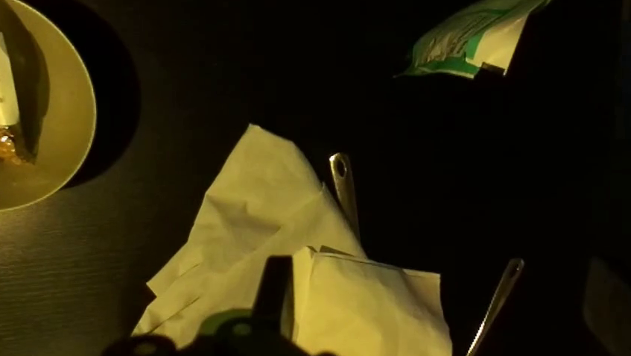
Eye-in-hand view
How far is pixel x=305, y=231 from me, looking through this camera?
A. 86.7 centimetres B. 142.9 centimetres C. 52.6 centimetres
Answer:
C.
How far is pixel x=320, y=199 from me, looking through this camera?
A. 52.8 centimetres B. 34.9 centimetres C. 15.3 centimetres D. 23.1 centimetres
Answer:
A.
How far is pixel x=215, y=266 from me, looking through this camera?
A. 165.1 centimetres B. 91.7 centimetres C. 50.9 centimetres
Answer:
C.
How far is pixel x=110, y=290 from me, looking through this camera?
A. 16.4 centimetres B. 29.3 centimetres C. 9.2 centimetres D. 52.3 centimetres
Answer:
D.
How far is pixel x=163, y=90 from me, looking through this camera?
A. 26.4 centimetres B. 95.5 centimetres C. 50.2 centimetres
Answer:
C.
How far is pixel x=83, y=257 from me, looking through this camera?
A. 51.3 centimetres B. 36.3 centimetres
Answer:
A.
